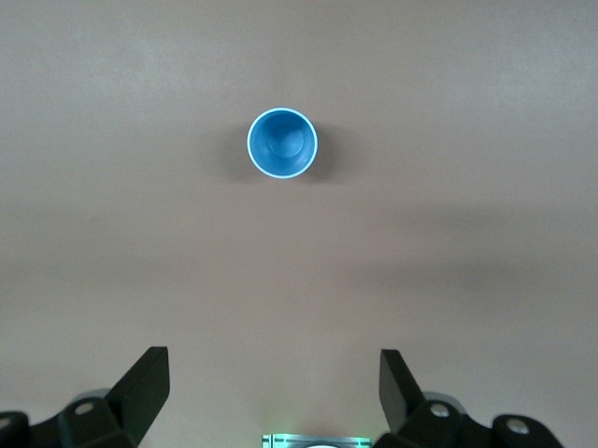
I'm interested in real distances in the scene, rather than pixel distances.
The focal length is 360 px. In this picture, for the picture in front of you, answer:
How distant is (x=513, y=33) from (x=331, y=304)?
17.62 inches

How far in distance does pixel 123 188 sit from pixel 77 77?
0.519 ft

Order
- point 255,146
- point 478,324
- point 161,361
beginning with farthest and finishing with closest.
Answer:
point 478,324 > point 255,146 > point 161,361

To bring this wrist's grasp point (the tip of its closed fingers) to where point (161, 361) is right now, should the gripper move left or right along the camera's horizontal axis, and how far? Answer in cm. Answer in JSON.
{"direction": "left", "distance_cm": 4.5}

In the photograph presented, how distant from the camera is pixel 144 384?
127 mm

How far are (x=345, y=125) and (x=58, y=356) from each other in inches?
23.88

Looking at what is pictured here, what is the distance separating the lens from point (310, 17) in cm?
45.9

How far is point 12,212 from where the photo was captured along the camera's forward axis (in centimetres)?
54.2

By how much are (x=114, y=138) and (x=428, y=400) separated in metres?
0.531

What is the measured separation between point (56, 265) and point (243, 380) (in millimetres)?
353

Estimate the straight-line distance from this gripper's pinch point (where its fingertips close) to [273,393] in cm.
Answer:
51.0

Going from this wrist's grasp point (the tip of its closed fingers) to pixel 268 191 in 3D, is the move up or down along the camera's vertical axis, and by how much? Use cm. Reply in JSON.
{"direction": "up", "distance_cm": 10.8}

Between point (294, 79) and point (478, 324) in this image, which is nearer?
point (294, 79)

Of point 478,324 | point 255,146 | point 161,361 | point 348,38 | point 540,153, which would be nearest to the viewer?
point 161,361

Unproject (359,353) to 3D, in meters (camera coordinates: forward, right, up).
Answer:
(0.592, 0.095, -0.210)

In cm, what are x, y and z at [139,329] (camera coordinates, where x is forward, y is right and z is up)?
(59.1, -26.6, -17.2)

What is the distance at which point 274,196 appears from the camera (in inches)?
20.66

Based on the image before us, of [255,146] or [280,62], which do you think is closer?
[255,146]

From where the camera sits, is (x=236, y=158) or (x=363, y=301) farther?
(x=363, y=301)

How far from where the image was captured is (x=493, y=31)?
457 millimetres

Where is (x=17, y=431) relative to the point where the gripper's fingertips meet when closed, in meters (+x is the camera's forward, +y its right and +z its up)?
(-0.067, -0.066, 0.004)

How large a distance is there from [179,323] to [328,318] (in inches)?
9.49

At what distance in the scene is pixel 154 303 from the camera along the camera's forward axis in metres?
0.578

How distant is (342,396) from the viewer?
2.021ft

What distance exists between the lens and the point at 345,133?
0.498m

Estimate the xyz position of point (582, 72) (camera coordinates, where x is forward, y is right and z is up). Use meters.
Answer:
(0.468, 0.367, 0.200)

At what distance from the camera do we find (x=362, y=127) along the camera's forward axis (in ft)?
1.624
